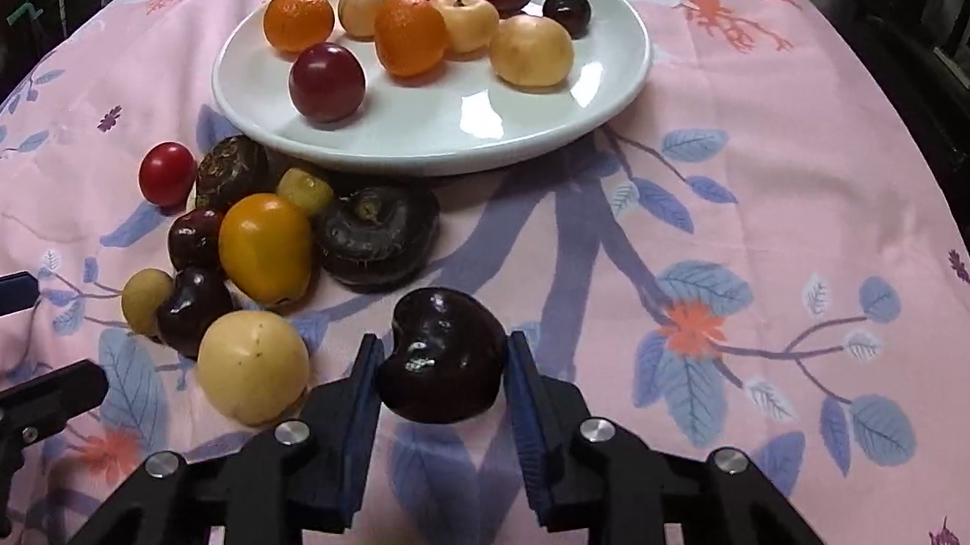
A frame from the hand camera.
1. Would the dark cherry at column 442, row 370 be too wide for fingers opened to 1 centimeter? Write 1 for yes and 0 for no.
1
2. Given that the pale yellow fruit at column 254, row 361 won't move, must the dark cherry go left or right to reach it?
Left
